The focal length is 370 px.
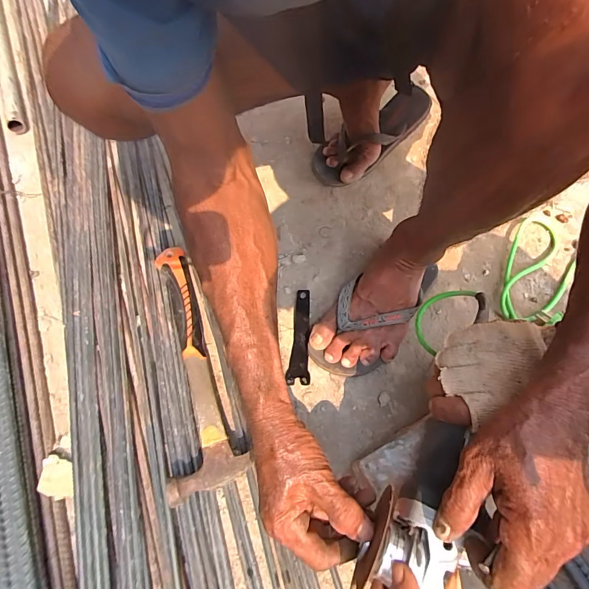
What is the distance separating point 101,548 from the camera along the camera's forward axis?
39.9 cm

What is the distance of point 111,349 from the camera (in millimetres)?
501

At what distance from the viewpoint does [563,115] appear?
0.504ft

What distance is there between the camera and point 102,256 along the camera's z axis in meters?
0.58

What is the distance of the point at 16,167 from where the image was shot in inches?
29.70

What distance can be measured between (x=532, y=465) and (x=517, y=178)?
187 millimetres

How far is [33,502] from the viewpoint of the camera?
0.43 m

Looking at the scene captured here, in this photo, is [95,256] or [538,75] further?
[95,256]

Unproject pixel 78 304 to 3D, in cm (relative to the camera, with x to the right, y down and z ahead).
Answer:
(-30.7, 1.4, 54.0)

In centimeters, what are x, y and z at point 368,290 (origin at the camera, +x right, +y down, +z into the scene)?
(9.8, -0.6, 47.8)

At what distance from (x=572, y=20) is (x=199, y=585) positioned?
1.653ft

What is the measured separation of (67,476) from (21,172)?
60.9cm

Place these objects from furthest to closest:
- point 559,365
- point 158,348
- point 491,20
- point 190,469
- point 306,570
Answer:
point 158,348 → point 190,469 → point 306,570 → point 559,365 → point 491,20

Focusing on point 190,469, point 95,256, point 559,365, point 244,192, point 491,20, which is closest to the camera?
point 491,20

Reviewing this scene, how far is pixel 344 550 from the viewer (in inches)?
12.10

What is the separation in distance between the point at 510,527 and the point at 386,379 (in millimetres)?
256

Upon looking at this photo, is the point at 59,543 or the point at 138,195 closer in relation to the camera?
the point at 59,543

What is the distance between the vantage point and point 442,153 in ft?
0.96

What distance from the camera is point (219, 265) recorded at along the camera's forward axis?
0.34m

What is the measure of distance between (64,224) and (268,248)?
443 mm

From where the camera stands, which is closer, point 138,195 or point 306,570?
point 306,570

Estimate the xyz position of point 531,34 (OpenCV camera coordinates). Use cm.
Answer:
(9.2, -10.0, 13.8)

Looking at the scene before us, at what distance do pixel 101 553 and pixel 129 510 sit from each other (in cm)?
4.7
